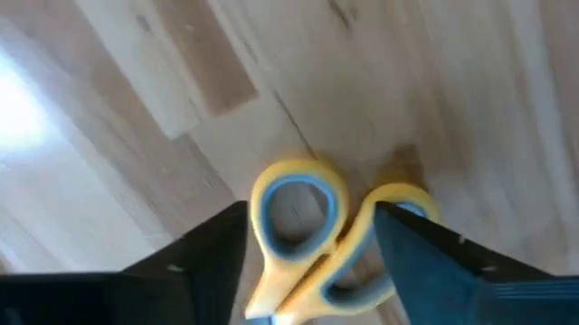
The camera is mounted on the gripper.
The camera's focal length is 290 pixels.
(1) How far is the yellow-handled scissors near (311, 225) beyond where the jaws currently end, along the gripper axis? (Unit: inches) Digits only.
Solution: 0.5
(2) Relative to the claw's center line in the wrist camera, how far up or down is the yellow-handled scissors near (311, 225)? (Unit: inches) Digits only. Count down as positive.
Solution: +0.4
